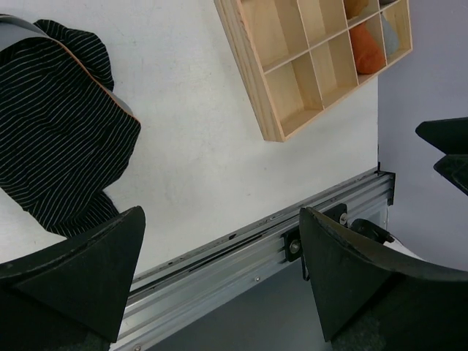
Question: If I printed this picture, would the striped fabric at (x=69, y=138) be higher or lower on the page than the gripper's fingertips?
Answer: higher

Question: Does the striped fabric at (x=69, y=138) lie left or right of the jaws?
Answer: left

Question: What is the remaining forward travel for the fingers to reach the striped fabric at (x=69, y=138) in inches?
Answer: ~6.0 inches

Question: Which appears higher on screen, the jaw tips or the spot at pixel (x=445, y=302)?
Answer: the jaw tips

